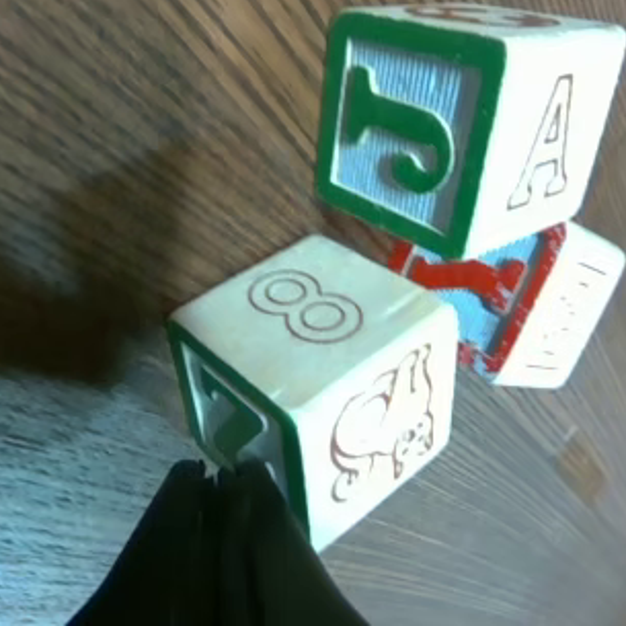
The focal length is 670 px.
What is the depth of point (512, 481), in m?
0.23
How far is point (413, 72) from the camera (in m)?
0.09
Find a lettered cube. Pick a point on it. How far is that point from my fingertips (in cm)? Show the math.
Where the fingertips would meet: pixel (218, 494), depth ≈ 9.5 cm
Lettered cube: pixel (313, 347), depth ≈ 9.1 cm
Forward = object depth − fingertip depth = 9.1 − 9.5 = -0.4 cm
Right of the fingertips ≈ 1.3 cm
Down from the fingertips ≈ -2.2 cm
Straight-line distance = √(forward² + right² + down²) = √((-0.4)² + 1.3² + (-2.2)²) = 2.6 cm
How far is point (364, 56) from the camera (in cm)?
9.5
